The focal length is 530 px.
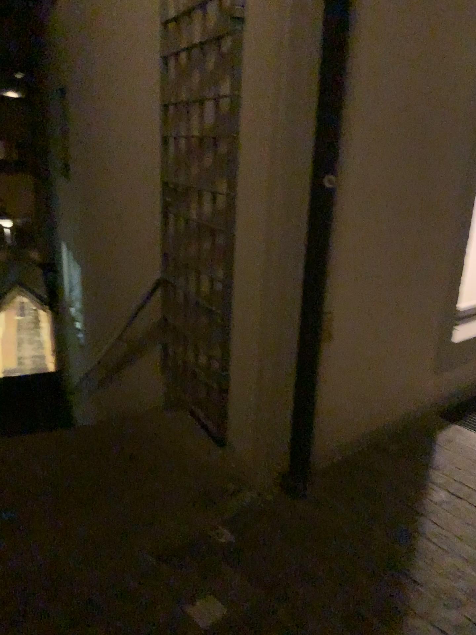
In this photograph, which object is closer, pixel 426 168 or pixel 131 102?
pixel 426 168

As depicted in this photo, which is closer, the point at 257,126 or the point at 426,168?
the point at 257,126

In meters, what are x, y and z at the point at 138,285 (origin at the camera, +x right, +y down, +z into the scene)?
(-0.78, -0.20, 4.18)

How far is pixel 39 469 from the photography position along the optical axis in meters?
2.23

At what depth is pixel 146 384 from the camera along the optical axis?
424 centimetres

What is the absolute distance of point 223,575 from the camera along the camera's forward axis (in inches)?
68.3

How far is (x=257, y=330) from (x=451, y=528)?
1.06m

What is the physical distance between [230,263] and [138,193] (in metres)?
1.92

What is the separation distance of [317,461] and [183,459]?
0.60 m

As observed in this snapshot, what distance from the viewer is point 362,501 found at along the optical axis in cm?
215

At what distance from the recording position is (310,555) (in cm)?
184

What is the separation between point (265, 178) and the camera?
194 cm

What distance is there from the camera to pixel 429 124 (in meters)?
2.16

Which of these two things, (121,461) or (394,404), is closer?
(121,461)

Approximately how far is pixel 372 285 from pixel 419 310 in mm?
425

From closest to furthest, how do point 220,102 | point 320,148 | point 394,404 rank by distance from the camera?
point 320,148, point 220,102, point 394,404

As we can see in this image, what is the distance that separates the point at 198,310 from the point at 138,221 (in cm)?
149

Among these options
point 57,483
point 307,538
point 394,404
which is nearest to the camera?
point 307,538

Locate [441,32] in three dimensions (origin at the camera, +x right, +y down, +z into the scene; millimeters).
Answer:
(797, -1085, 2057)

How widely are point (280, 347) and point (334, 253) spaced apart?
1.32ft

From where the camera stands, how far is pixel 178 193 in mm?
2947

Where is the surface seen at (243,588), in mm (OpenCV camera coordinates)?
(19, 888, 1688)

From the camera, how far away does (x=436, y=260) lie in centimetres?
247
